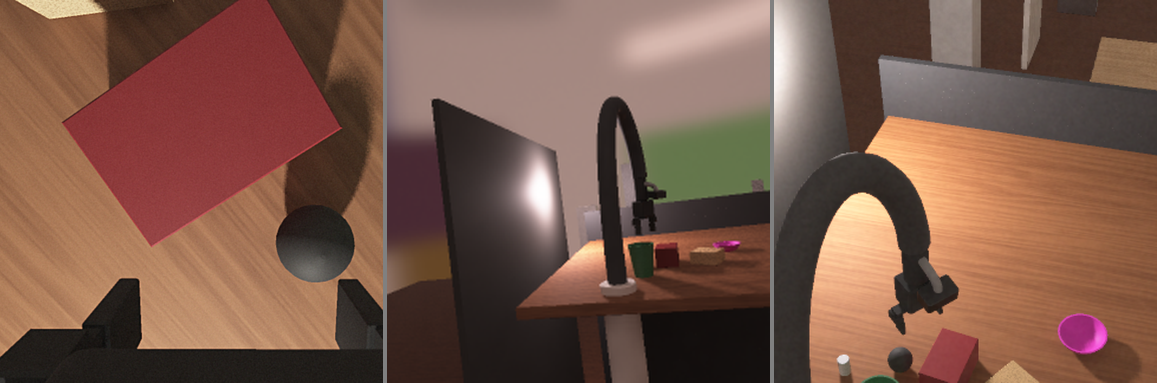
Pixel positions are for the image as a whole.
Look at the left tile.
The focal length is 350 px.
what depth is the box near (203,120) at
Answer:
5.8 inches
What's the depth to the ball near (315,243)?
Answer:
6.6 inches
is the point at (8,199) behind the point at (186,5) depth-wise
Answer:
yes
